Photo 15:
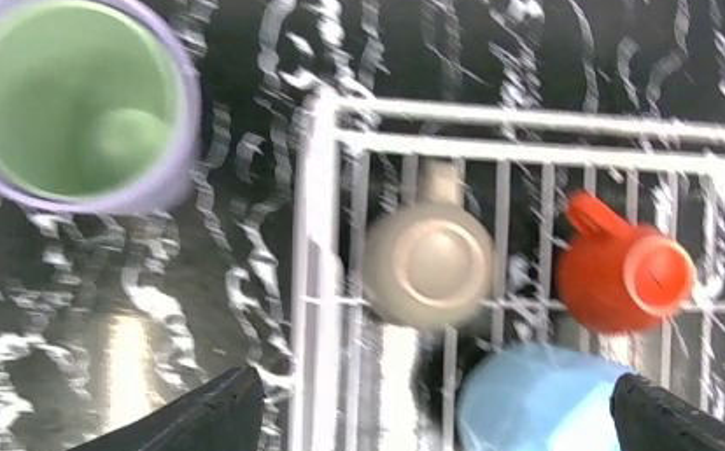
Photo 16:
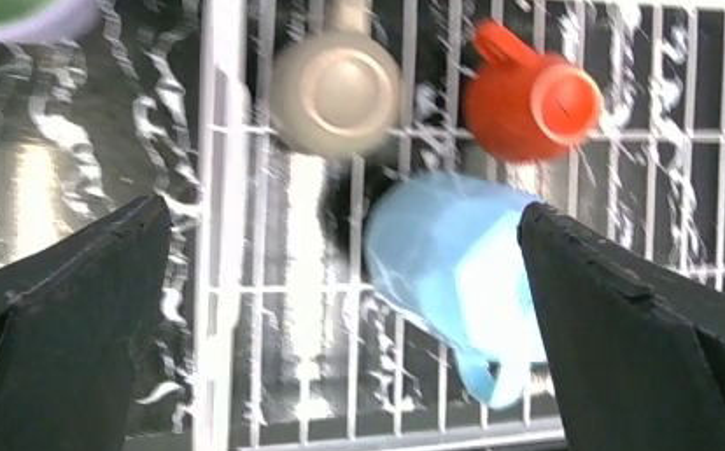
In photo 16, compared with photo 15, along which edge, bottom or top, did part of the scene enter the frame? bottom
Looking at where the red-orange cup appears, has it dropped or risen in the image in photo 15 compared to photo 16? dropped
